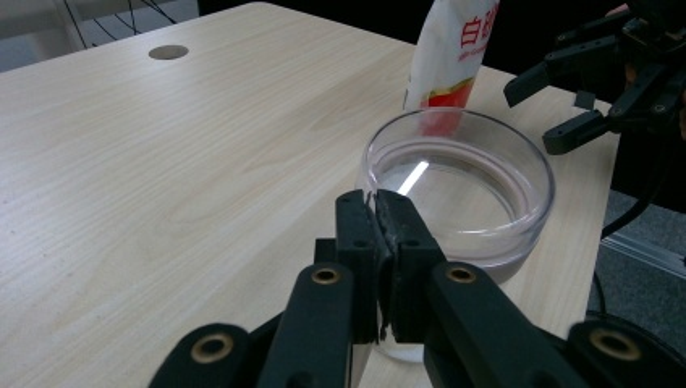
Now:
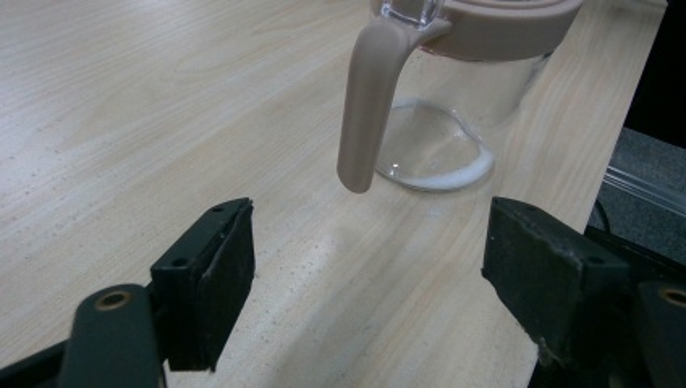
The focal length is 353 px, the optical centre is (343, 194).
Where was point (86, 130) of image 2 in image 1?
[81, 302]
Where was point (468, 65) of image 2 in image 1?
hidden
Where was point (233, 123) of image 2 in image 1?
[225, 285]
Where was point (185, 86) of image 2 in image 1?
[178, 240]
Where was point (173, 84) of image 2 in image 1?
[167, 239]
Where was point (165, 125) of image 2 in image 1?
[159, 291]
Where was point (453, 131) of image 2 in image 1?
hidden
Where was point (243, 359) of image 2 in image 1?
out of view
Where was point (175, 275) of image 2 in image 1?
on the gripper
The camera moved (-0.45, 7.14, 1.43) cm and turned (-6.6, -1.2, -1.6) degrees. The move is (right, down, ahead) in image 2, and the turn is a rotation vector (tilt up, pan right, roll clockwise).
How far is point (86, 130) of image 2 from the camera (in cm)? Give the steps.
In image 1: (81, 302)
Lens distortion: small
With the camera's turn undone = (81, 302) rotated by (6.6, 1.2, 1.6) degrees = (97, 251)
Shift in y = 251 − 130 = 121 px
Pixels from centre = 251 − 194 = 57 px
Depth = (focal length × move down − pixels from centre × move ahead) / shift = (353 × 7.14 − 57 × 1.43) / 121 = (2520.42 − 81.51) / 121 = 2438.91 / 121 = 20.2 cm
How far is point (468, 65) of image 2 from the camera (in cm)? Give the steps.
In image 1: hidden, so can't triangulate
Depth by eye ≈ 13.2 cm
